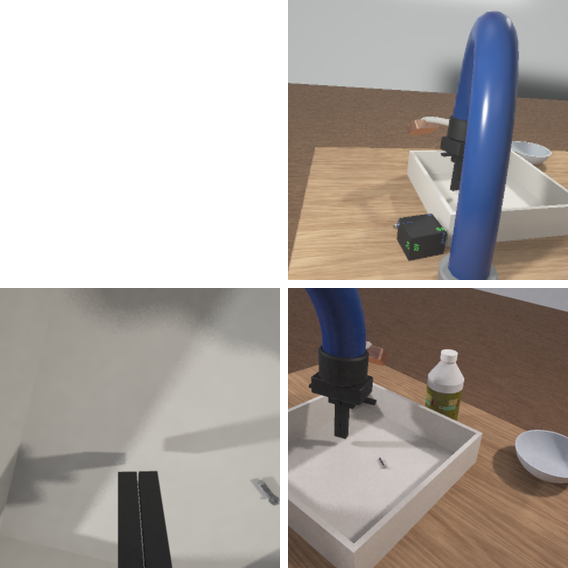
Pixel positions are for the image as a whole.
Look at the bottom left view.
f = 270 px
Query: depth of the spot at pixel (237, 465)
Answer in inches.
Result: Somewhere near 6.7 inches.
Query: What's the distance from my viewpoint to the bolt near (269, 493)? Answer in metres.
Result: The bolt near (269, 493) sits about 0.181 metres away.
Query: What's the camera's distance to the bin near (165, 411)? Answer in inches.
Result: About 5.7 inches from the camera.
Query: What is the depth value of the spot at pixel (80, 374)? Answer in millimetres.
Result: 130 millimetres or so.
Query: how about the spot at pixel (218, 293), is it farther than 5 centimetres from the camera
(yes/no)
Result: yes
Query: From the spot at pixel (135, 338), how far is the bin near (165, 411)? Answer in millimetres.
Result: Close to 43 millimetres.
